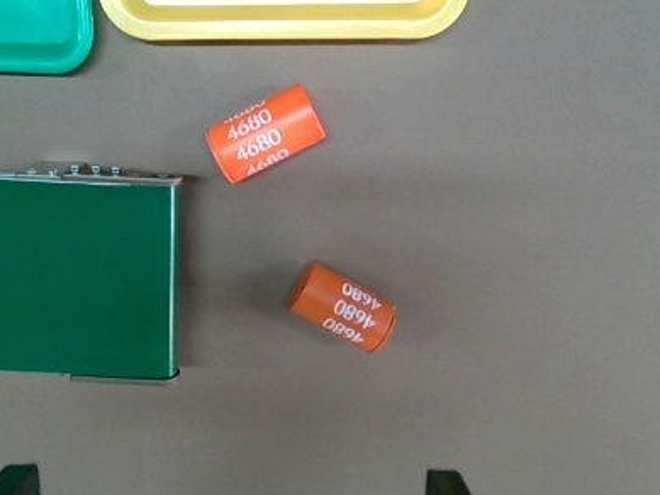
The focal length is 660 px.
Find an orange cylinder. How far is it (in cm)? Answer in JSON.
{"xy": [280, 126], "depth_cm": 48.0}
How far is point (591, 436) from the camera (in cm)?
59.3
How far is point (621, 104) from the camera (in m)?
0.51
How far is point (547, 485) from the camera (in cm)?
60.7
